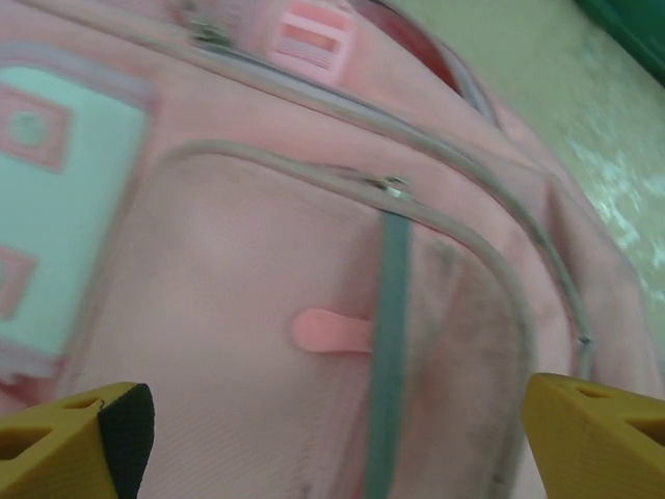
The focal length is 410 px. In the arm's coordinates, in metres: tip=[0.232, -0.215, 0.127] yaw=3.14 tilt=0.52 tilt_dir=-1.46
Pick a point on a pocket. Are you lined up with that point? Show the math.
Pocket: at (240, 260)
Where the gripper would land: (339, 357)
Offset right in the picture ≈ -0.034 m
Offset up in the picture ≈ 0.032 m
Picture right, in the arm's axes = (cos(yaw), sin(yaw)) = (cos(3.14), sin(3.14)) = (-1.000, 0.002)
Picture up, in the arm's axes = (-sin(yaw), cos(yaw)) = (-0.002, -1.000)
Move = offset right × picture right + offset up × picture up = -0.034 × (-1.000, 0.002) + 0.032 × (-0.002, -1.000) = (0.034, -0.032) m
Goal = tip + move = (0.232, -0.215) + (0.034, -0.032) = (0.266, -0.247) m
Distance to move = √(0.034² + (-0.032)²) = 0.047 m
Lined up (within 0.02 m)? 0.047 ≥ 0.02, so no
